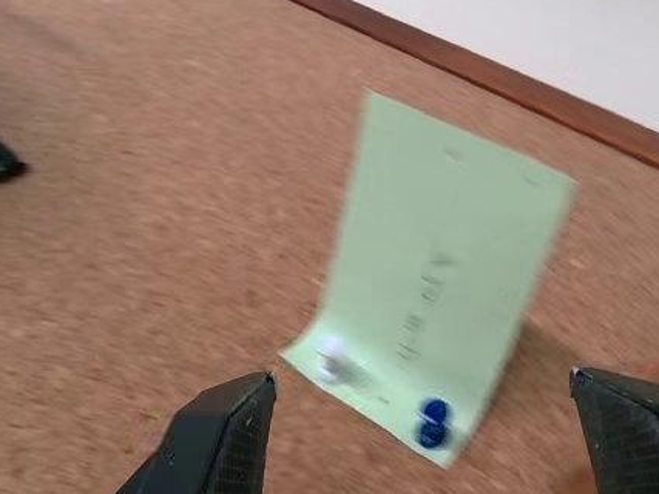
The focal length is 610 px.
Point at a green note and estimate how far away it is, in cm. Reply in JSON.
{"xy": [452, 219], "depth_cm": 13.6}
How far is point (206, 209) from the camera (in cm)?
19.5
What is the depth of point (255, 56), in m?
0.26
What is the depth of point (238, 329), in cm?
16.5
